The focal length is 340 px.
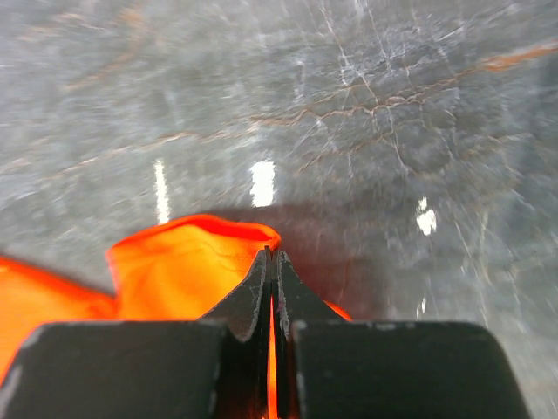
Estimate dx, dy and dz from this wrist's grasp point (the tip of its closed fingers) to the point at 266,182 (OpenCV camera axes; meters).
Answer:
(-0.004, -0.036, 0.042)

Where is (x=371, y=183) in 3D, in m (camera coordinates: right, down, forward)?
(0.048, -0.013, 0.173)

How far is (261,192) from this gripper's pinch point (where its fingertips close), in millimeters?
55

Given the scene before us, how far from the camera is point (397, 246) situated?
6.94 inches

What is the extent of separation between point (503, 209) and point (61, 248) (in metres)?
0.290

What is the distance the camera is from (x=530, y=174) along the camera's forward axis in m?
0.149

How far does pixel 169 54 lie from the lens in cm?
19.2

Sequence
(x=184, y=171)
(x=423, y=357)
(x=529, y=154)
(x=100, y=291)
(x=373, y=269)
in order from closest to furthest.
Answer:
(x=423, y=357)
(x=529, y=154)
(x=373, y=269)
(x=184, y=171)
(x=100, y=291)

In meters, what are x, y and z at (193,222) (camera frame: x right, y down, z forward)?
(-0.051, 0.007, 0.210)

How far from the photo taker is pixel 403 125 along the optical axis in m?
0.162

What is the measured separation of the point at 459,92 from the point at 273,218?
111 millimetres

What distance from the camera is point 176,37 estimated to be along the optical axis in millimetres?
188

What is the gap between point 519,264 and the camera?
0.160 m

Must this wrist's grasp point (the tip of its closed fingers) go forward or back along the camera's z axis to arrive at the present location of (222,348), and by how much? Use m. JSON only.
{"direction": "back", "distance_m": 0.113}

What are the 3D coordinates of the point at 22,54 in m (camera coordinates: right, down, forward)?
(-0.171, -0.104, 0.226)

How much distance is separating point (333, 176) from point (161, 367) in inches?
6.13

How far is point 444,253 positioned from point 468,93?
7.6 cm

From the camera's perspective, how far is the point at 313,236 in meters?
0.190

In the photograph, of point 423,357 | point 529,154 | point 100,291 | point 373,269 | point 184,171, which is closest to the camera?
point 423,357

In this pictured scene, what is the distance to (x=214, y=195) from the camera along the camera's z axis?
0.204m

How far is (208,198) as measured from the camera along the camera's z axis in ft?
0.675

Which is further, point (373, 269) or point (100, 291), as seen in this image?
point (100, 291)

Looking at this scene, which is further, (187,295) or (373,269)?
(187,295)

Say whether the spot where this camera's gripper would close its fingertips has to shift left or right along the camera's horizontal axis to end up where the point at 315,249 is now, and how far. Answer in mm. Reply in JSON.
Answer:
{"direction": "right", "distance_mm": 23}

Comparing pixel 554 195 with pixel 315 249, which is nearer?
pixel 554 195

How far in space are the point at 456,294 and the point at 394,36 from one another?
12.9 centimetres

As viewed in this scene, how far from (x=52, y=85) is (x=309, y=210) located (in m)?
0.189
